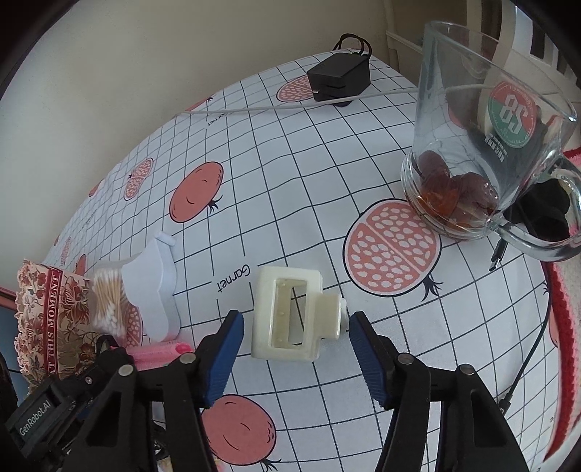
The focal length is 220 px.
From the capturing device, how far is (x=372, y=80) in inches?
7.38

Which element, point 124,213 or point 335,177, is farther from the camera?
point 124,213

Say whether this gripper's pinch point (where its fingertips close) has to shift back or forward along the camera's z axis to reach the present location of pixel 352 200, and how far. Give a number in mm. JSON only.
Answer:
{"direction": "forward", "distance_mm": 20}

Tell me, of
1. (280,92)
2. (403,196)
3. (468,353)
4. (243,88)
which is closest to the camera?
(468,353)

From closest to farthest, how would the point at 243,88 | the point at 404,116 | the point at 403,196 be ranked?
the point at 403,196, the point at 404,116, the point at 243,88

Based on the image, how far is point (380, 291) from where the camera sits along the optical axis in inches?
4.99

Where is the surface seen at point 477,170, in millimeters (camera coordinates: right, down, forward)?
(86, -40, 73)

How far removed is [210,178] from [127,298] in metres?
0.144

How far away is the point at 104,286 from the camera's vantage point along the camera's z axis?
16.8cm

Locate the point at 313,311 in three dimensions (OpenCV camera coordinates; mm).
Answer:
(10, 28, 111)

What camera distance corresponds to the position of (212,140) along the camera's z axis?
0.217m

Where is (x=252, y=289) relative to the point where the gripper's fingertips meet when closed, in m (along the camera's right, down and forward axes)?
(-0.030, -0.014, 0.021)

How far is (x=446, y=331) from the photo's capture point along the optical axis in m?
0.107

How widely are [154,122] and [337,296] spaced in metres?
0.457

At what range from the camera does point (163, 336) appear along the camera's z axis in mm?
139

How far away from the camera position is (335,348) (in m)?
0.124

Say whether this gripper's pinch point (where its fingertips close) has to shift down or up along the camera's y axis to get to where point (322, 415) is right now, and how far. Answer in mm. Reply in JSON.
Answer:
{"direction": "down", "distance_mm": 63}

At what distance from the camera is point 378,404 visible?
106 mm

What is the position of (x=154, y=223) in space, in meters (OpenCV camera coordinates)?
(-0.150, -0.035, 0.203)

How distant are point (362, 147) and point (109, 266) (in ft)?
0.914

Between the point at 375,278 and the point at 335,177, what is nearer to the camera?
the point at 375,278

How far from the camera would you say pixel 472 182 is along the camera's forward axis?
8.0 centimetres

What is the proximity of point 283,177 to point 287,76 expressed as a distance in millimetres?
185

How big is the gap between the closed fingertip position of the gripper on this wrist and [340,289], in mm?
32

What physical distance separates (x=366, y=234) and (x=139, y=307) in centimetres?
18.4

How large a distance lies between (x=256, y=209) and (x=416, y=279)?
0.410ft
